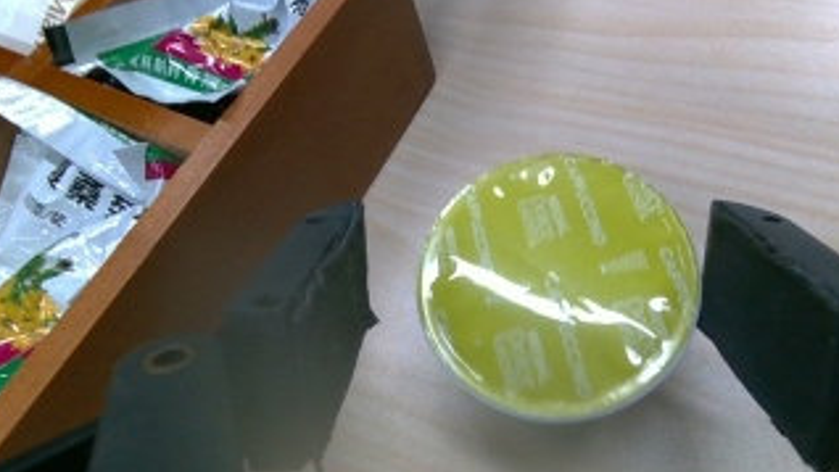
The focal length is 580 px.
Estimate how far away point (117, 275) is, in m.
0.10
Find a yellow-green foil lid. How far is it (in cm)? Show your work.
Pixel: (555, 286)
Edge pixels: (418, 288), (697, 288)
Size in pixels = 697 − 418 = 279 px
Physical size ≈ 4.4 cm
Depth = focal length × physical size ÷ size in pixels = 580 × 4.4 ÷ 279 = 9.1 cm
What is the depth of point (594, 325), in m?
0.09
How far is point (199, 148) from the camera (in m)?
0.12
